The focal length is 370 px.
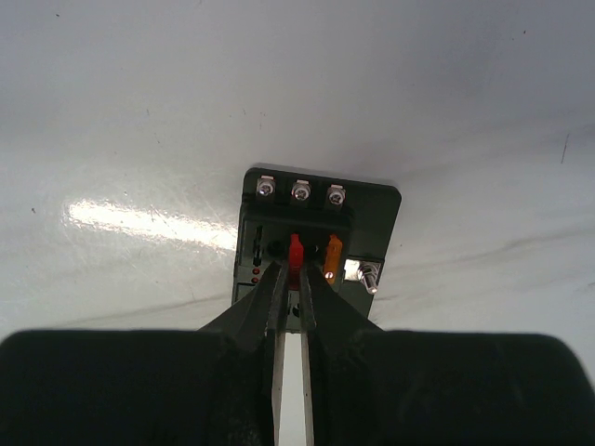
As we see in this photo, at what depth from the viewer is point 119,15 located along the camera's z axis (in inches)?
5.22

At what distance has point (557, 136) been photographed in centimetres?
15.7

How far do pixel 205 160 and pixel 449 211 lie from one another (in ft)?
0.372

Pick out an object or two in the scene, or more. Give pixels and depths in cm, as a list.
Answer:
- orange fuse (332, 257): 15.9 cm
- red fuse (296, 251): 14.6 cm
- fuse box (316, 209): 16.2 cm

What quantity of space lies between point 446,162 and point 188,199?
0.381ft

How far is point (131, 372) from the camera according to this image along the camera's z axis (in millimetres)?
31

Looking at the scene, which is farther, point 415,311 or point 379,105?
point 415,311

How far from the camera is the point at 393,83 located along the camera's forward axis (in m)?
0.146

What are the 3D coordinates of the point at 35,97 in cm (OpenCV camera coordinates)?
(-10.5, -5.1, 14.4)

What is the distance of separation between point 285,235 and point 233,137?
0.153 ft

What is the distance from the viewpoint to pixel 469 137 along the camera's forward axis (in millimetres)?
156

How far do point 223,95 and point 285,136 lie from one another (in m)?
0.030

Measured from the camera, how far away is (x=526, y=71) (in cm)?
14.5

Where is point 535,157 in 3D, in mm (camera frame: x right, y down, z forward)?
(104, -30, 161)

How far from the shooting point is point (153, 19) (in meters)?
0.134

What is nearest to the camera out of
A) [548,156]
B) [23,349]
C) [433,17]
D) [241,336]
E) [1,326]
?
[23,349]

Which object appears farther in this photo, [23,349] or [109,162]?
[109,162]

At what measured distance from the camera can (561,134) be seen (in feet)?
0.513
